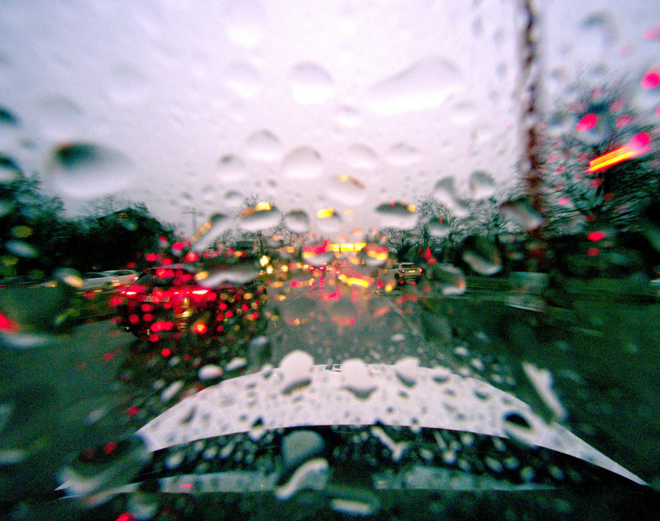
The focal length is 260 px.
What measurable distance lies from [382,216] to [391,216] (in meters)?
2.31

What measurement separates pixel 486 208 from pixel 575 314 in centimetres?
2148

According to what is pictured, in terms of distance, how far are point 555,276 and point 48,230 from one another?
4673 cm

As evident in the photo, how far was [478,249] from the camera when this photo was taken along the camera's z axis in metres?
27.1

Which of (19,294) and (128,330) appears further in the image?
(19,294)

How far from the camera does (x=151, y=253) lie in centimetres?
468

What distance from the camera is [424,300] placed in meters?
10.0

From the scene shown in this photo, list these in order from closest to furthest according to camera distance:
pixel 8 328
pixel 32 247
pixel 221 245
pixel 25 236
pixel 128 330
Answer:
1. pixel 128 330
2. pixel 8 328
3. pixel 25 236
4. pixel 32 247
5. pixel 221 245

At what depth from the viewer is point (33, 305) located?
11.1m

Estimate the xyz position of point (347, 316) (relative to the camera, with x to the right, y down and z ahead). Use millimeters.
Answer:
(5084, 14979, 71463)

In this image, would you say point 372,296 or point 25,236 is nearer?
point 25,236

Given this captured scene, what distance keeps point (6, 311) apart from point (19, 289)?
38.8ft

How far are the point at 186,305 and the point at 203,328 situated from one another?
0.62 metres

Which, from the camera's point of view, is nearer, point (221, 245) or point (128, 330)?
point (128, 330)

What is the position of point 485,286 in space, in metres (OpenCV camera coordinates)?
(8.98, 1.47, 14.70)

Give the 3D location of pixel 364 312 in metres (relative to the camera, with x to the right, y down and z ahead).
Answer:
(9.59, 13.87, 71.49)

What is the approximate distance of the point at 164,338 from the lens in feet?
14.3

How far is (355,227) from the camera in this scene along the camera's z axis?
72.4m

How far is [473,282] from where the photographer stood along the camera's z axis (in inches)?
643

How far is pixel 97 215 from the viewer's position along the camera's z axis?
41.7 metres

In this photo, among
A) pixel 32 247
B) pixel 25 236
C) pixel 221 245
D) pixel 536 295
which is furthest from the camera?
pixel 221 245

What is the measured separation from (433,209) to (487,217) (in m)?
15.1

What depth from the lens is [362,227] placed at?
237 feet
